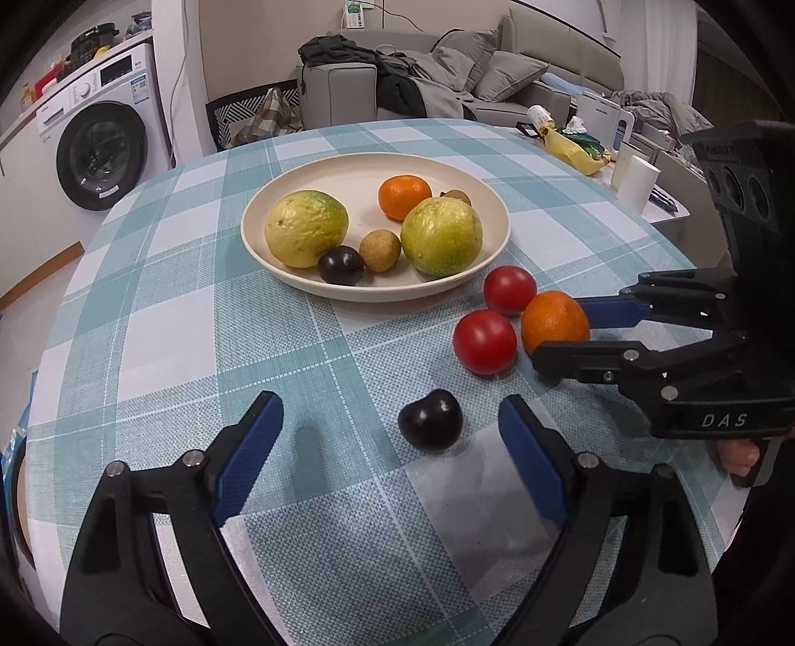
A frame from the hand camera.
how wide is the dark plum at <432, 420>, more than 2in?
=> no
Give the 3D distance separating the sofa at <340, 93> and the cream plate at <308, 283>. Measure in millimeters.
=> Best guess: 1057mm.
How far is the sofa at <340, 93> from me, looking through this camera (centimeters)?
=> About 87.1cm.
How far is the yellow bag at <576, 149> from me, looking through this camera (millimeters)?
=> Somewhere near 564mm.
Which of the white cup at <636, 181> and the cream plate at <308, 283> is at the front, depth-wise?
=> The cream plate is the nearer one.
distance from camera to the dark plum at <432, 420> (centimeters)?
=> Approximately 11.1cm.
